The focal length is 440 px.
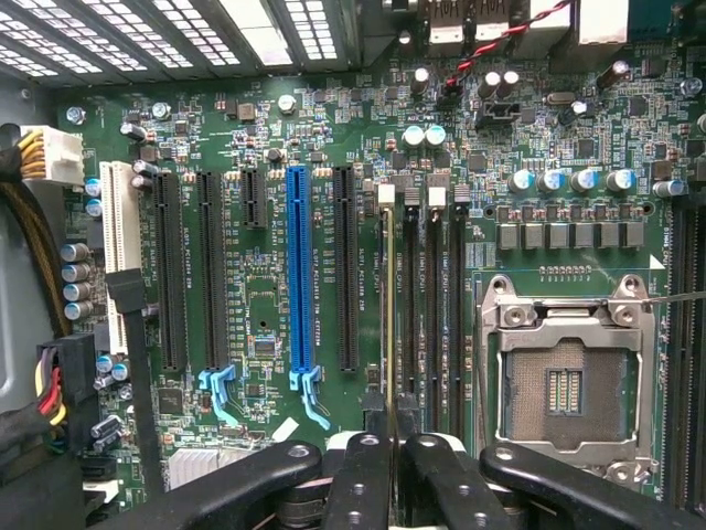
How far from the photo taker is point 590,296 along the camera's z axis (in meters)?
0.19

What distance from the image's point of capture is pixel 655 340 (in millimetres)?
188

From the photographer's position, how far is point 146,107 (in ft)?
0.65

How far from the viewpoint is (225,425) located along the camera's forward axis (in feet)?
0.68

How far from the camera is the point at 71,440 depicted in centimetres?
19.0

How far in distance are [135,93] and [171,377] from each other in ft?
0.44

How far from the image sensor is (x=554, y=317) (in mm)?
186

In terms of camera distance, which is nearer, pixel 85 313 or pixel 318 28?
pixel 318 28

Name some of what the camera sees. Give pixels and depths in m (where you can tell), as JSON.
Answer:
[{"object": "ram", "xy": [389, 321]}, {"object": "empty processor socket", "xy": [564, 381], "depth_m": 0.190}]

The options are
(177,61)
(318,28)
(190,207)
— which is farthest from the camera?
(190,207)

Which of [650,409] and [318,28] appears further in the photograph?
[650,409]

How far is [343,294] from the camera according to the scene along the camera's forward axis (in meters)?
0.19

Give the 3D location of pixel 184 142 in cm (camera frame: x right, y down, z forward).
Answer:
(-7.7, -5.9, 19.9)

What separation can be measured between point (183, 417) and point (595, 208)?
212 mm

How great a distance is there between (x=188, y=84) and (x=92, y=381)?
0.15 meters

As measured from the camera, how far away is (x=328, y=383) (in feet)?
0.66

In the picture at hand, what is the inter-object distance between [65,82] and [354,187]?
14.1 centimetres

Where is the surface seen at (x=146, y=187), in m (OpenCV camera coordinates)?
(-0.093, -0.037, 0.194)
